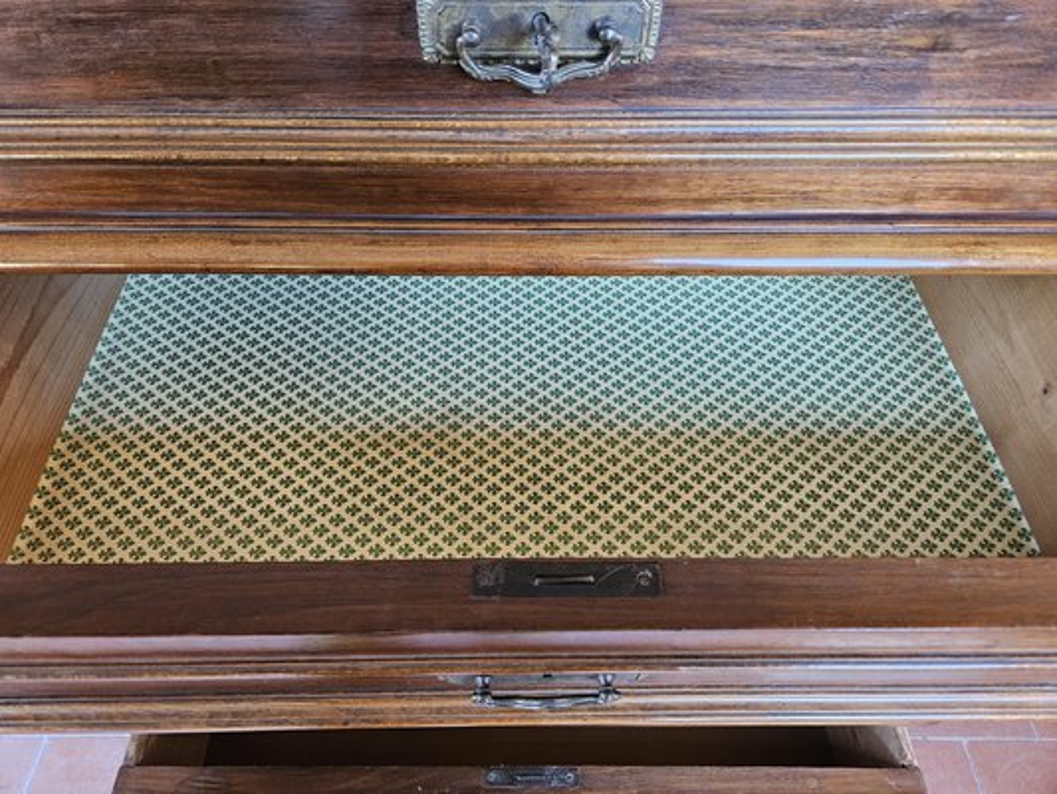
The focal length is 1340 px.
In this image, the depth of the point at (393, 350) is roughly 909 mm.
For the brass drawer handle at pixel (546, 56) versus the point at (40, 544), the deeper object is the point at (40, 544).
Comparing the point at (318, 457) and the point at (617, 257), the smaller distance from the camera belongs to the point at (617, 257).
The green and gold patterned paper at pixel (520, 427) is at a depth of 862 mm.
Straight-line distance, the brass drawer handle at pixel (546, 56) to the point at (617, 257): 128 mm.
